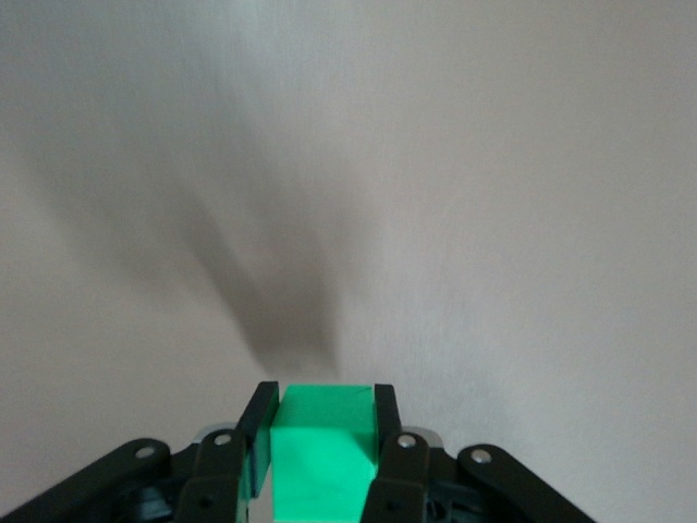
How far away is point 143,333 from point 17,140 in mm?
101

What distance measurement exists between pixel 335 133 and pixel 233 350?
116 millimetres

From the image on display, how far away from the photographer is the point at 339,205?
195 mm

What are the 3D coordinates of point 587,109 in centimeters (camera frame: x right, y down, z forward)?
(10.8, -7.2, 19.2)

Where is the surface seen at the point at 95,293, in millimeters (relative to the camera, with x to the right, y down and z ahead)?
(-121, 13, 198)

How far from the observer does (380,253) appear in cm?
20.4

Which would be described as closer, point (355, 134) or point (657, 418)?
point (355, 134)

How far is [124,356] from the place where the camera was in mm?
206

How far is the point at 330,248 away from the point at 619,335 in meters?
0.157

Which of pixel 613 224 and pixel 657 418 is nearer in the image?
pixel 613 224

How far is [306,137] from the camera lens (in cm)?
18.8

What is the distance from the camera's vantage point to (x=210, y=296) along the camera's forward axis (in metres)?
0.202

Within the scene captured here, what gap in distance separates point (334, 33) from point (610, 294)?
0.601 feet

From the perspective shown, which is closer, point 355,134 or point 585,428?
point 355,134

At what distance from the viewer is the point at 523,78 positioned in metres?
0.187

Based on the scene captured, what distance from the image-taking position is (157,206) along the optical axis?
0.192 metres

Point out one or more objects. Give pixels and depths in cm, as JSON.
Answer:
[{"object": "green cube", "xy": [321, 452], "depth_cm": 13.7}]

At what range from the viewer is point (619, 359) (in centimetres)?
22.2
